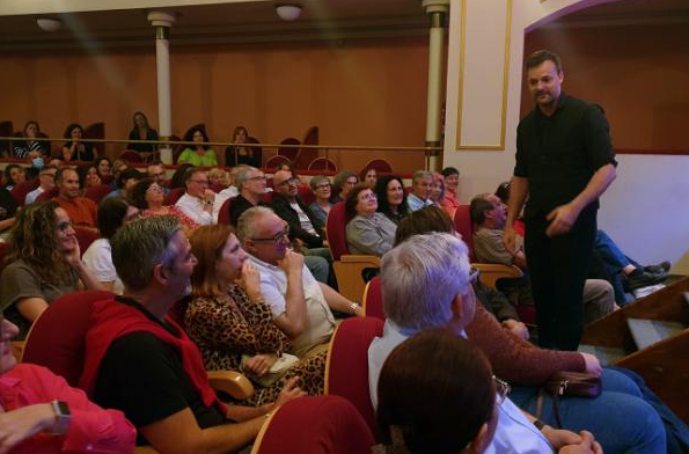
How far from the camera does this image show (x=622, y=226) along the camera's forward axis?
570cm

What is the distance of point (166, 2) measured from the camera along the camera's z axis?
23.3 feet

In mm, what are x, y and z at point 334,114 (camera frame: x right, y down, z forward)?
(-160, -1742, 8904)

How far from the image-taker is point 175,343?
136 centimetres

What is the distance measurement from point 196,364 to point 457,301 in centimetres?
67

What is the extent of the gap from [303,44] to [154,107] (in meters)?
2.87

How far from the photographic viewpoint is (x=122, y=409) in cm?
127

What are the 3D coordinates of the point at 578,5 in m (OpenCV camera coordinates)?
(2.27, -2.15, 5.57)

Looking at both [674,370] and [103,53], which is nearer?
[674,370]

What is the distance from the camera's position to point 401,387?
2.45 feet

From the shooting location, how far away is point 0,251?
2.18 metres

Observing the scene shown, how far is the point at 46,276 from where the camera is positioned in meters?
2.16

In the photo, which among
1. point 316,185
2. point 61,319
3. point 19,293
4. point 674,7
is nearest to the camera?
point 61,319

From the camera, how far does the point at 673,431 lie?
174 centimetres

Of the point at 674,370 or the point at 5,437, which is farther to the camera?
the point at 674,370

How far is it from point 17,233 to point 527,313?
2.49 metres

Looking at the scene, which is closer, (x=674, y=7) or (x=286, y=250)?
(x=286, y=250)

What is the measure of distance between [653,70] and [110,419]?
801cm

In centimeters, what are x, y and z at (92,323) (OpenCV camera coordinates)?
(-63, 24, 144)

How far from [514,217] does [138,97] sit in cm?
855

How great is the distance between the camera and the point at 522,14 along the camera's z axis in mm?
5741

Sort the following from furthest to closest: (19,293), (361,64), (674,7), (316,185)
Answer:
1. (361,64)
2. (674,7)
3. (316,185)
4. (19,293)

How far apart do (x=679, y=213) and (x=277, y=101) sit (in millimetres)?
5888
